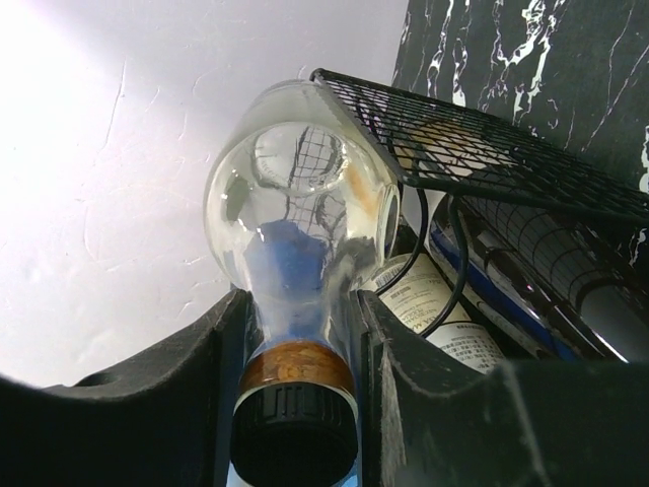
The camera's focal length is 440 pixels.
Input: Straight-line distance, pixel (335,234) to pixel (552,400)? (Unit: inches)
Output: 4.9 in
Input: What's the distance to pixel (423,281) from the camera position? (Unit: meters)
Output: 0.290 m
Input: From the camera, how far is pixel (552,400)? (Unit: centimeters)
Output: 3.3 cm
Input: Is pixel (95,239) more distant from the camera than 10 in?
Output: yes
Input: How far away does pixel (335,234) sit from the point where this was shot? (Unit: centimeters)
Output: 15.5 cm
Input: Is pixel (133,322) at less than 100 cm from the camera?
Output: yes
